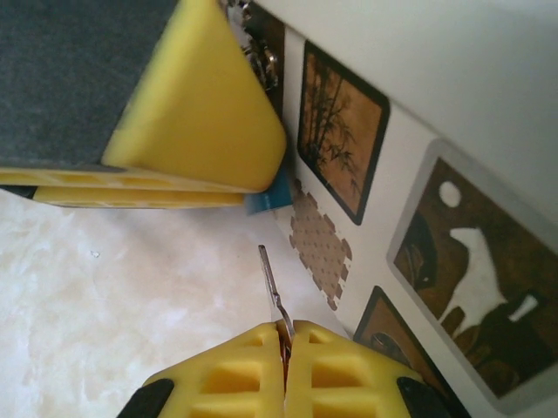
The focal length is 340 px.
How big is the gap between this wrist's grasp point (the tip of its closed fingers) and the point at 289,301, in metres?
0.06

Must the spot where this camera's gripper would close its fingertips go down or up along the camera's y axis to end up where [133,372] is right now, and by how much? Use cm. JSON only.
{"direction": "down", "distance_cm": 3.4}

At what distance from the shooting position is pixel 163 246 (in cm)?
18.7

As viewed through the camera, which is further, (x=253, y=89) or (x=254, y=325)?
(x=254, y=325)

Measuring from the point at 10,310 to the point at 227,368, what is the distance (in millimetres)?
177

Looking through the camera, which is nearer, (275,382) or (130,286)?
(275,382)

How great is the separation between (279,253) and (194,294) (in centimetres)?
4.5

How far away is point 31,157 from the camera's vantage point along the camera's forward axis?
47mm

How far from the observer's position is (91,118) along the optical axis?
50mm

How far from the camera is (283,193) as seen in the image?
0.08 meters

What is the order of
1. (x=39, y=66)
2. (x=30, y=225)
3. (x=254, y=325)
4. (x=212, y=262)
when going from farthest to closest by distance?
(x=30, y=225)
(x=212, y=262)
(x=254, y=325)
(x=39, y=66)

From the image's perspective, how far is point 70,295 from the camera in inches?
7.13

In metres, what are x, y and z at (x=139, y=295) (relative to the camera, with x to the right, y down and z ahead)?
(-0.070, 0.042, 0.172)

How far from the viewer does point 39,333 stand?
0.17m

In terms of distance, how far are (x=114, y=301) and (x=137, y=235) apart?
0.04 m

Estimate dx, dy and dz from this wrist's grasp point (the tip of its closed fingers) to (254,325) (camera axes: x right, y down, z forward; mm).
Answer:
(-12, 14, 56)

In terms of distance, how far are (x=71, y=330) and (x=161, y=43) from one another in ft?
0.54

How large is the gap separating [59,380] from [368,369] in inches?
5.99

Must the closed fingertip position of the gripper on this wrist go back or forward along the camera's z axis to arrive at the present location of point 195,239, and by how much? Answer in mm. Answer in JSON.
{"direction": "forward", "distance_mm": 91}

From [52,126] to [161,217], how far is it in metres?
0.16

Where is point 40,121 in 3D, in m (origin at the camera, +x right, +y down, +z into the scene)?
(-0.034, -0.013, 0.048)

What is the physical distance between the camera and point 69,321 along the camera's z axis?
17.1cm

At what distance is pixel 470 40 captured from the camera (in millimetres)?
44

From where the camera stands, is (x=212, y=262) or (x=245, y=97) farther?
(x=212, y=262)

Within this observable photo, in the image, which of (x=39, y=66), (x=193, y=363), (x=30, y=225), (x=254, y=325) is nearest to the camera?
(x=39, y=66)

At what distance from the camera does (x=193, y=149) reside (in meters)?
0.06

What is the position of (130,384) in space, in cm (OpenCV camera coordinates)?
(-6.4, 7.4, 14.5)
